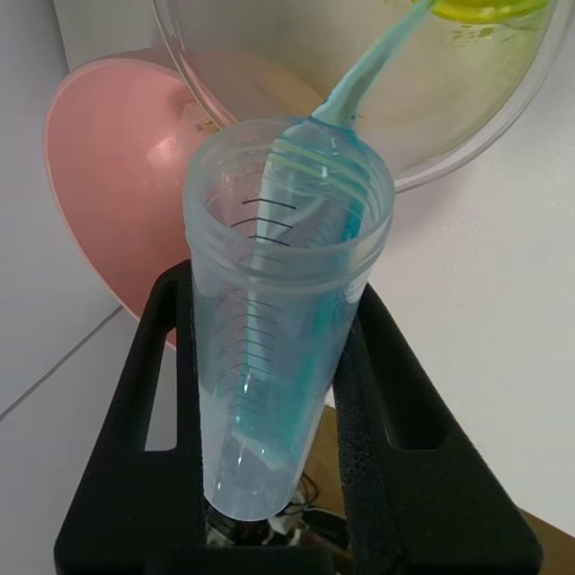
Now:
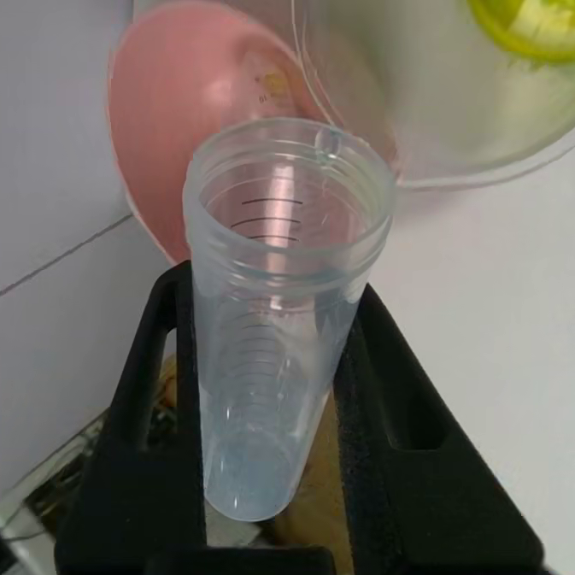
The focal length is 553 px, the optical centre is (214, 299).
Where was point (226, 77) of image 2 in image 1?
[170, 133]
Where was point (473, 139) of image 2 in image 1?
[445, 128]
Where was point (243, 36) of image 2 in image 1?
[176, 88]
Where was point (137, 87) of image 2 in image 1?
[78, 168]
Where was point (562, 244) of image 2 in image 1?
out of view
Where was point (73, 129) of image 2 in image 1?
[43, 226]
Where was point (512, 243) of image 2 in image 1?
[525, 230]
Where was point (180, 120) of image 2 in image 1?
[136, 190]
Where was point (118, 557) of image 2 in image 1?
on the gripper
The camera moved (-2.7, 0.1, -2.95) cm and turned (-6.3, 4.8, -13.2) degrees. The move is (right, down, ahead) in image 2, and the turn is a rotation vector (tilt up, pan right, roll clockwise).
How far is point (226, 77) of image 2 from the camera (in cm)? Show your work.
Match in image 1: (170, 133)
Lens distortion: small
With the camera's turn undone = (170, 133) rotated by (6.3, -4.8, 13.2) degrees = (169, 52)
Parallax in x = 169 - 226 = -57 px
Pixels from centre = 169 - 214 = -45 px
Depth = (focal length · move right - pixels from centre · move ahead) / parallax = (553 · (-2.7) - (-45) · (-2.95)) / (-57) = (-1493.1 - 132.75) / (-57) = -1625.85 / (-57) = 28.5 cm
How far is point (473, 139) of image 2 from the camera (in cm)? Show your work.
Match in image 1: (445, 128)
Lens distortion: small
With the camera's turn undone = (445, 128) rotated by (6.3, -4.8, 13.2) degrees = (439, 120)
Parallax in x = 439 - 473 = -34 px
Pixels from centre = 439 - 214 = 225 px
Depth = (focal length · move right - pixels from centre · move ahead) / parallax = (553 · (-2.7) - 225 · (-2.95)) / (-34) = (-1493.1 - (-663.75)) / (-34) = -829.35 / (-34) = 24.4 cm
